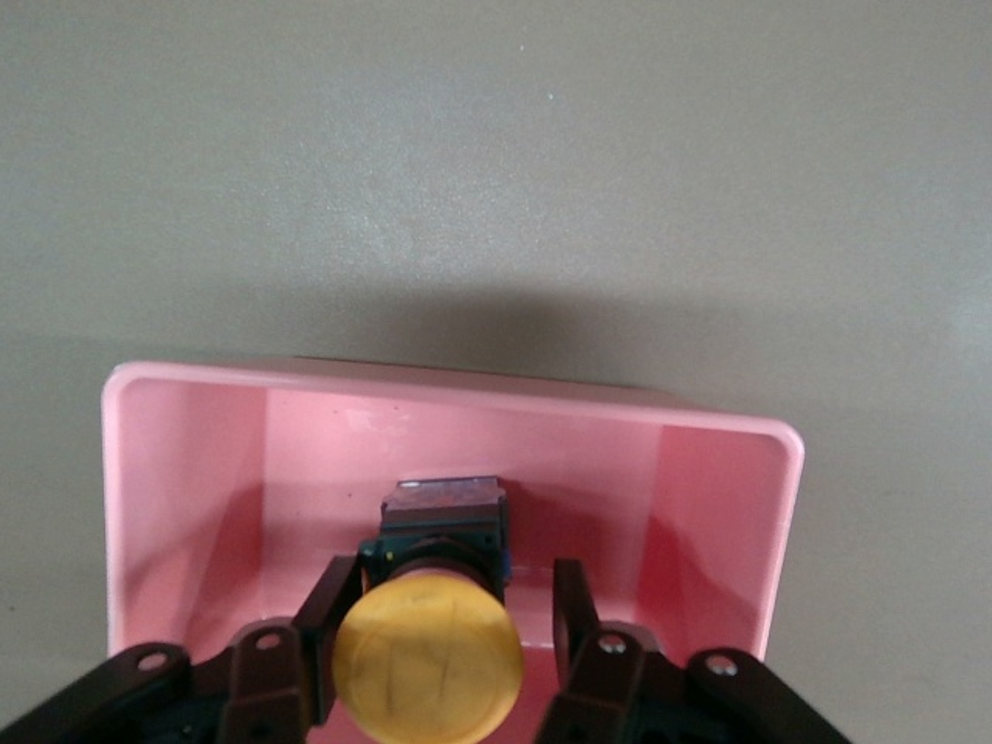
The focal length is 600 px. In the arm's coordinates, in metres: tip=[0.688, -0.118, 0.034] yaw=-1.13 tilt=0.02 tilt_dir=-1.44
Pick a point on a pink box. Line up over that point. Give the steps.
Pink box: at (450, 389)
Going straight down, the gripper lands at: (460, 592)
Gap right in the picture: about 0.000 m
Gap up in the picture: about 0.060 m
Picture right, in the arm's axes = (cos(yaw), sin(yaw)) = (cos(-1.13), sin(-1.13)) = (0.427, -0.904)
Picture up, in the arm's axes = (-sin(yaw), cos(yaw)) = (0.904, 0.427)
Move = gap right * picture right + gap up * picture up = 0.000 * (0.427, -0.904) + 0.060 * (0.904, 0.427) = (0.054, 0.026) m
Target = tip + move = (0.688, -0.118) + (0.054, 0.026) = (0.742, -0.092) m
Length of the move = sqrt(0.054^2 + 0.026^2) = 0.060 m
Already lined up (within 0.02 m)? 0.060 >= 0.02, so no
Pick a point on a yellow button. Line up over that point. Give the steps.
Yellow button: at (427, 665)
Going straight down, the gripper lands at: (460, 592)
Gap right in the picture: about -0.006 m
Gap up in the picture: about 0.007 m, ignoring height (the point only appears below the landing spot because of the viewpoint)
Picture right, in the arm's axes = (cos(yaw), sin(yaw)) = (cos(-1.13), sin(-1.13)) = (0.427, -0.904)
Picture up, in the arm's axes = (-sin(yaw), cos(yaw)) = (0.904, 0.427)
Move = gap right * picture right + gap up * picture up = -0.006 * (0.427, -0.904) + 0.007 * (0.904, 0.427) = (0.004, 0.008) m
Target = tip + move = (0.688, -0.118) + (0.004, 0.008) = (0.692, -0.110) m
Length of the move = sqrt(0.004^2 + 0.008^2) = 0.009 m
Already lined up (within 0.02 m)? 0.009 < 0.02, so yes
